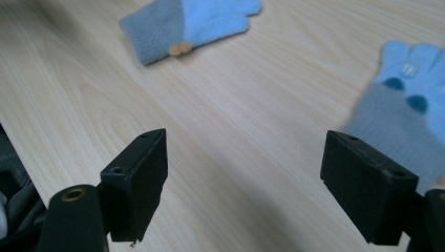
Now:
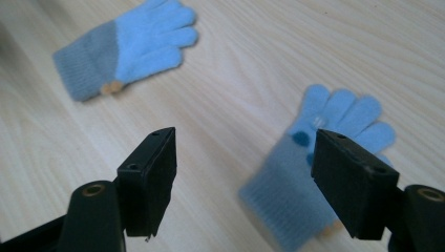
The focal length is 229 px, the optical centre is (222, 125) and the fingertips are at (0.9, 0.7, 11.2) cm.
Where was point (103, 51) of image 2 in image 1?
[169, 18]
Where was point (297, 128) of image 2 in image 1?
[386, 76]
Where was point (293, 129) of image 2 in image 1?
[380, 78]
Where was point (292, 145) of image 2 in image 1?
[386, 90]
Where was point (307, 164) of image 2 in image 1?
[409, 107]
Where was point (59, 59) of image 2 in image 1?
[127, 23]
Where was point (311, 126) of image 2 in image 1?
[401, 74]
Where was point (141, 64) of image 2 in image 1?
[208, 28]
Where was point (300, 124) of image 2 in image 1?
[388, 73]
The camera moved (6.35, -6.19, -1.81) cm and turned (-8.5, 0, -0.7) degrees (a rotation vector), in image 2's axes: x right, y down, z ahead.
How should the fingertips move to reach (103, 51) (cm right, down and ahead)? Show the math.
Same point in image 1: (169, 18)
Lens distortion: small
Without the rotation = (169, 18) rotated by (8.5, 0, 0.7) degrees = (166, -28)
Shift in y = -28 − 51 = -79 px
Pixels from centre = -28 − 125 = -153 px
Depth = (focal length × move down − pixels from centre × move ahead) ÷ shift = (229 × (-6.19) − (-153) × (-1.81)) ÷ (-79) = (-1417.51 − 276.93) ÷ (-79) = -1694.44 ÷ (-79) = 21.4 cm
Right of the camera = (x − centre x) × depth ÷ focal length = (103 − 222) × 21.4 ÷ 229 = -11.1 cm
Down from the camera = (y − centre y) × depth ÷ focal length = (51 − 125) × 21.4 ÷ 229 = -6.9 cm
From the fingertips = (right, down, depth) − fingertips = (-11.1, -6.9, 21.4) − (0.9, 0.7, 11.2) = (-12.0, -7.6, 10.2) cm
Is that point where the fingertips would close? no
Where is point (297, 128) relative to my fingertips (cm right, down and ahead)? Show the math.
Same point in image 1: (386, 76)
Lens distortion: small
Without the rotation = (386, 76) rotated by (8.5, 0, 0.7) degrees = (394, 41)
Shift in x = 394 − 297 = 97 px
Pixels from centre = 394 − 222 = 172 px
Depth = (focal length × move right − pixels from centre × move ahead) ÷ shift = (229 × 6.35 − 172 × (-1.81)) ÷ 97 = (1454.15 − (-311.32)) ÷ 97 = 1765.47 ÷ 97 = 18.2 cm
Right of the camera = (x − centre x) × depth ÷ focal length = (297 − 222) × 18.2 ÷ 229 = 6.0 cm
Down from the camera = (y − centre y) × depth ÷ focal length = (128 − 125) × 18.2 ÷ 229 = 0.2 cm
From the fingertips = (right, down, depth) − fingertips = (6.0, 0.2, 18.2) − (0.9, 0.7, 11.2) = (5.1, -0.5, 7.0) cm
Is that point where the fingertips would close? no
